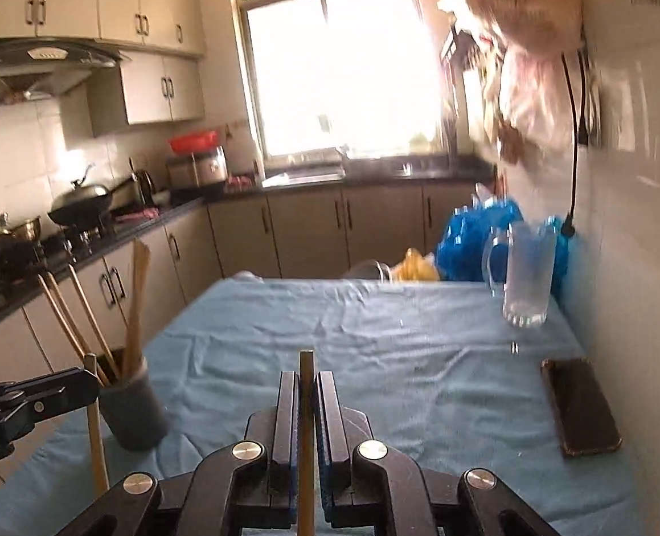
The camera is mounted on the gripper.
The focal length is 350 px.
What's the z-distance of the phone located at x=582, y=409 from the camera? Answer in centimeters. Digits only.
30.5
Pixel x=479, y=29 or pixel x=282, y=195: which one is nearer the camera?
pixel x=479, y=29
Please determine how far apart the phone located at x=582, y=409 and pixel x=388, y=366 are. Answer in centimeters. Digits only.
26.5
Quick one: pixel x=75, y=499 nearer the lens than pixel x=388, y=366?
yep
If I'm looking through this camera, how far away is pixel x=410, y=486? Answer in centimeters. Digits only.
6.3
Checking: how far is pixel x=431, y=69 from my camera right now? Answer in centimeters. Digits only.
171.3
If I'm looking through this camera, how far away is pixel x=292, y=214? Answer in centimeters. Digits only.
166.5
